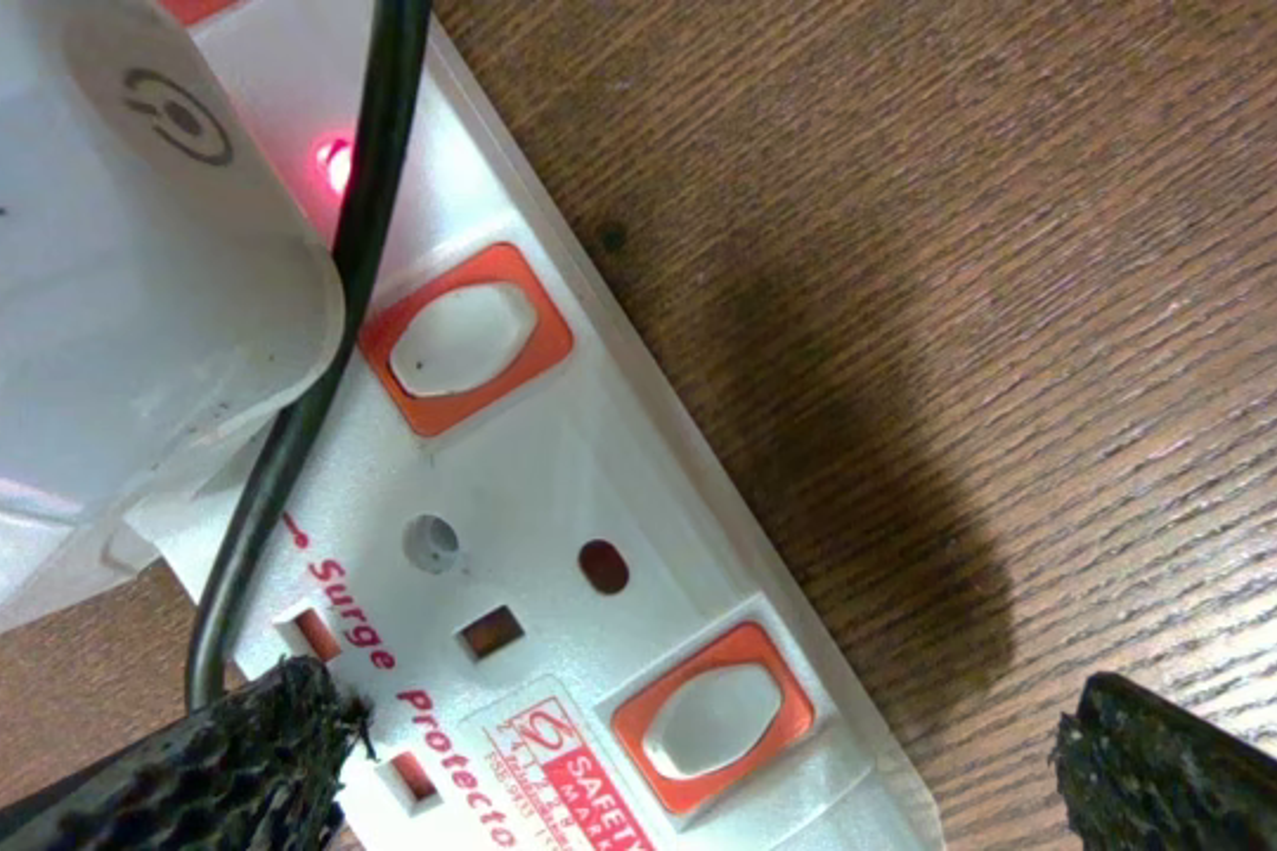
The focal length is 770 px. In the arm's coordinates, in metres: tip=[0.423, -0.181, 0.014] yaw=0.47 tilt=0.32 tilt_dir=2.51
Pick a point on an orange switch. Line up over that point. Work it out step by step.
Orange switch: pixel (717, 707)
Where the gripper would land: (710, 704)
Gap right in the picture: about 0.001 m
Gap up in the picture: about 0.000 m
Picture right, in the arm's axes = (cos(yaw), sin(yaw)) = (cos(0.47), sin(0.47)) = (0.892, 0.453)
Picture up, in the arm's axes = (-sin(yaw), cos(yaw)) = (-0.453, 0.892)
Move = gap right * picture right + gap up * picture up = 0.001 * (0.892, 0.453) + 0.000 * (-0.453, 0.892) = (0.001, 0.000) m
New position = tip + move = (0.423, -0.181) + (0.001, 0.000) = (0.424, -0.181) m
Length of the move = sqrt(0.001^2 + 0.000^2) = 0.001 m
Lined up before moving (within 0.02 m)? 0.001 < 0.02, so yes
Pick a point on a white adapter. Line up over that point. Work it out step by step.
White adapter: pixel (105, 261)
Where the gripper would land: (710, 704)
Gap right in the picture: about -0.041 m
Gap up in the picture: about 0.051 m
Picture right, in the arm's axes = (cos(yaw), sin(yaw)) = (cos(0.47), sin(0.47)) = (0.892, 0.453)
Picture up, in the arm's axes = (-sin(yaw), cos(yaw)) = (-0.453, 0.892)
Move = gap right * picture right + gap up * picture up = -0.041 * (0.892, 0.453) + 0.051 * (-0.453, 0.892) = (-0.060, 0.027) m
New position = tip + move = (0.423, -0.181) + (-0.060, 0.027) = (0.363, -0.154) m
Length of the move = sqrt((-0.060)^2 + 0.027^2) = 0.066 m
Lined up before moving (within 0.02 m)? 0.066 >= 0.02, so no
